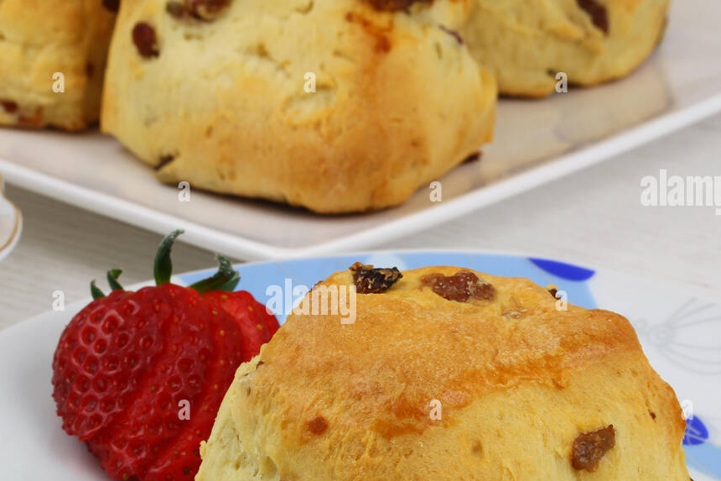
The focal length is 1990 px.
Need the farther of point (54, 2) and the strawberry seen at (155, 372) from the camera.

Looks like point (54, 2).

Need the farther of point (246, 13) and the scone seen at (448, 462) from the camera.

Looks like point (246, 13).

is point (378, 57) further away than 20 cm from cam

Yes

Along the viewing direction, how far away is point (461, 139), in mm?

Approximately 400 mm.

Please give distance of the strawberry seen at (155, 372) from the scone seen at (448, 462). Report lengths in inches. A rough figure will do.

Estimated: 2 in.

